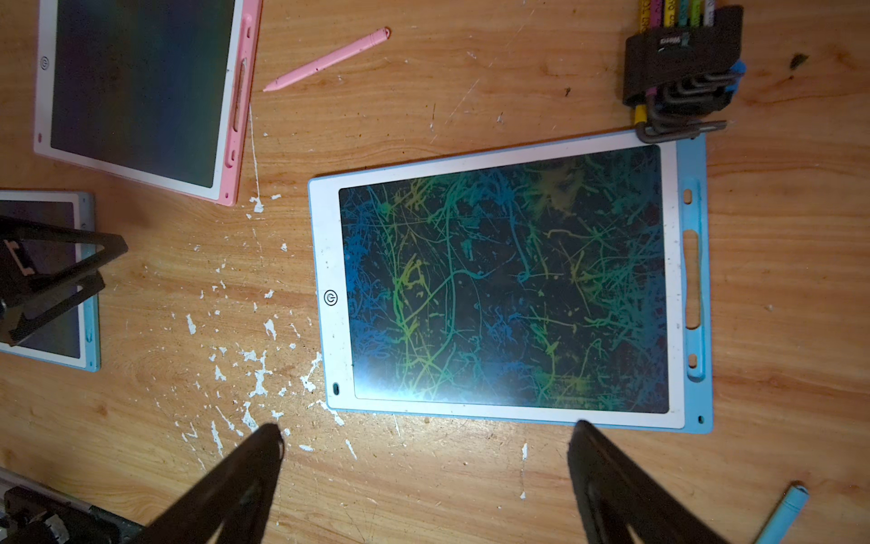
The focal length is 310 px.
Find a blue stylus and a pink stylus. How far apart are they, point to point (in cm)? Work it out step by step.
Blue stylus: pixel (784, 516), depth ≈ 19.1 cm
Pink stylus: pixel (379, 36), depth ≈ 24.0 cm
Offset in the image plane ≈ 40.9 cm
Depth offset = 24.0 − 19.1 = 4.9 cm
Straight-line distance = √(offset in the image plane² + depth offset²) = √(40.9² + 4.9²) = 41.2 cm
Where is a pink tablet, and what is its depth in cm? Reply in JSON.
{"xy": [146, 69], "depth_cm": 30.5}
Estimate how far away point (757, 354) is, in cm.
19.1
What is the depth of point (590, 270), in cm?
21.1
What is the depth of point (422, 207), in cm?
23.9
